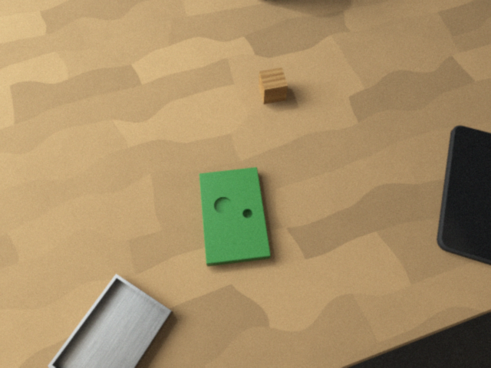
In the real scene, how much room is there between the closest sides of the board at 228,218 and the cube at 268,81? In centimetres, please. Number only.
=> 8.7
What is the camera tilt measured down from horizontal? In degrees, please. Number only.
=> 65
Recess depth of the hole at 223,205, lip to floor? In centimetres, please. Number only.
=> 0.4
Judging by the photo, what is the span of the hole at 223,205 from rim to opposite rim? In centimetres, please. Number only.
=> 1.8
